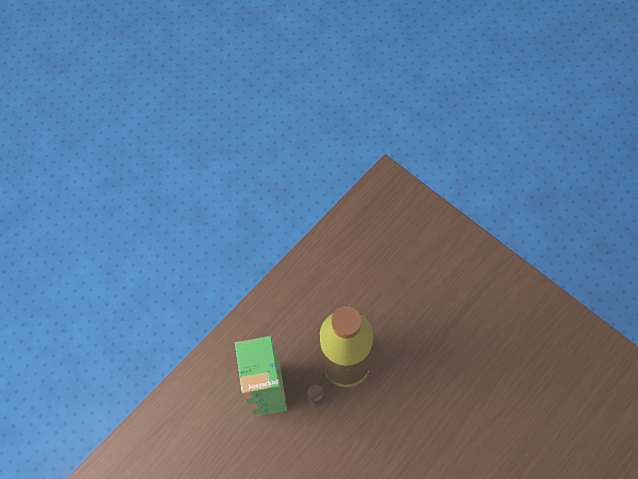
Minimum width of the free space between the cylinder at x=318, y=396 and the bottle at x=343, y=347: 1.8 centimetres
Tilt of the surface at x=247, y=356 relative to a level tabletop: 0 deg
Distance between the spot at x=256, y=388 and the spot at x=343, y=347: 9.8 centimetres
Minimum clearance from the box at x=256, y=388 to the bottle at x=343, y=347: 5.0 centimetres
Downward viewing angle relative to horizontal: 67 deg
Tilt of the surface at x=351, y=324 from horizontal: 0 deg
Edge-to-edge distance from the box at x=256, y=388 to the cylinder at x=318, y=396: 2.7 centimetres
